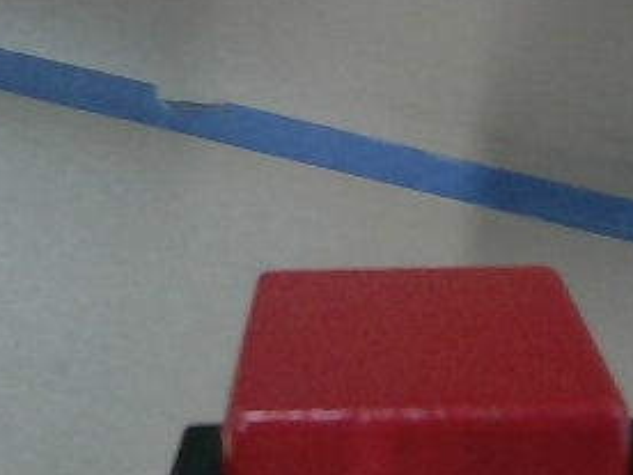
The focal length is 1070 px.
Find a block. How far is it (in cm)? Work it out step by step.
Position in the image: (430, 427)
Edge pixels: (225, 457), (627, 457)
Apparent size = 627 - 225 = 402 px
True size ~ 5.0 cm
Distance from the camera = focal length * true size / apparent size = 1070 * 5.0 / 402 = 13.3 cm
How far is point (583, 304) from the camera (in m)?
0.256
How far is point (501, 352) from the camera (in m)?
0.146
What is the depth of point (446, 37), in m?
0.244
